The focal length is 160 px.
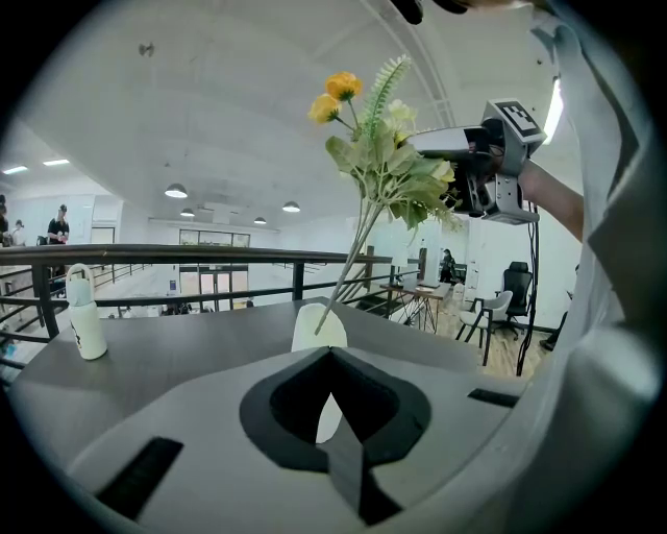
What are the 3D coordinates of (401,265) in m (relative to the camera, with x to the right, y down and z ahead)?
(0.654, -0.010, 1.429)

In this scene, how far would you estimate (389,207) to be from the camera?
172 millimetres

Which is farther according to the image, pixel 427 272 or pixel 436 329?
pixel 427 272

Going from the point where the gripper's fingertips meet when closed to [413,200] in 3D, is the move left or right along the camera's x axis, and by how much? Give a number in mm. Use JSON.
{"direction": "right", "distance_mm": 78}

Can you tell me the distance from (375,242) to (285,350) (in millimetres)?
5530

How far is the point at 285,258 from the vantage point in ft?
2.834

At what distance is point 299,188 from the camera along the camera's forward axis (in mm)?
5270

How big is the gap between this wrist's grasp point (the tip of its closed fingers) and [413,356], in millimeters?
407

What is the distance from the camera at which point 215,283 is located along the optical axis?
6.039 meters

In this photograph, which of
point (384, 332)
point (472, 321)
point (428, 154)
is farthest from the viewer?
point (472, 321)

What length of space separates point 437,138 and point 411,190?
0.070 metres

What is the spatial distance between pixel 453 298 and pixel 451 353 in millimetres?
4711

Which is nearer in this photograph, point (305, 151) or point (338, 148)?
point (338, 148)

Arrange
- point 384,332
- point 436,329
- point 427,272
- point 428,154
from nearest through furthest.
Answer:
point 428,154 < point 384,332 < point 436,329 < point 427,272

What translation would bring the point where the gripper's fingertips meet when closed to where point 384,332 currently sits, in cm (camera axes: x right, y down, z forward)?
(17.9, 18.9, 43.0)

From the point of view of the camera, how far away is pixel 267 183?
4.703 m

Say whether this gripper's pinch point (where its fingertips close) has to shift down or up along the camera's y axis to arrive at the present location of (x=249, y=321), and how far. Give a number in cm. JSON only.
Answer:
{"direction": "down", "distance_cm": 15.6}

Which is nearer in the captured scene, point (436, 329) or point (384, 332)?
point (384, 332)

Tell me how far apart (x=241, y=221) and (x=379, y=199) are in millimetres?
6944

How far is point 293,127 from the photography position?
252.2cm

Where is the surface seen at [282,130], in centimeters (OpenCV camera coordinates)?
(-104.5, -282.6, 258.6)

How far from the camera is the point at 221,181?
4130 mm

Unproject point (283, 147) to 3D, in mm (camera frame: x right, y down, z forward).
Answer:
(-1175, -2845, 3138)

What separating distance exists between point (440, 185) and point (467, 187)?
65mm

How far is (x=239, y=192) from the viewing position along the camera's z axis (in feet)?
16.459

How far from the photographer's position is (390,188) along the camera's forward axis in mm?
151

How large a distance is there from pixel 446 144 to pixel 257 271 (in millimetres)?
7478
